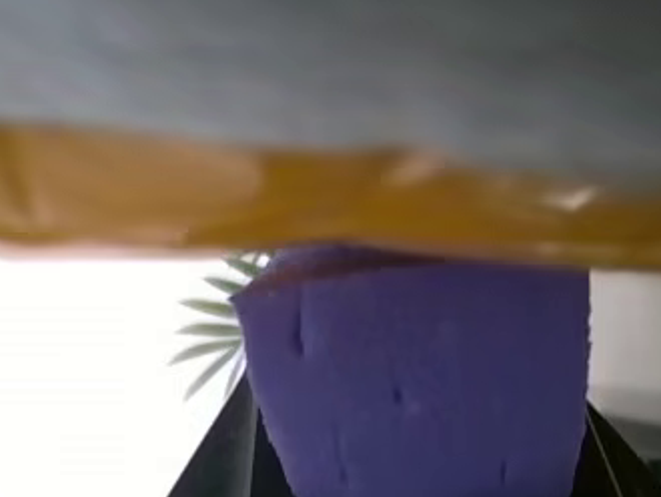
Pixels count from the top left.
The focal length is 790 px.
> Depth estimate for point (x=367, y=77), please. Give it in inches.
~2.4 inches.
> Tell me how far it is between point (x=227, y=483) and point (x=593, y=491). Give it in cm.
~3.0 centimeters.
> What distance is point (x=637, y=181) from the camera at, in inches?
~2.6 inches.
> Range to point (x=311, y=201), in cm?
~6.7 centimeters.
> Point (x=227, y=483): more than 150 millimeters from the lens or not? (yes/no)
No.
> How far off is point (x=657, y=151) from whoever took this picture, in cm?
~6.5 centimeters.
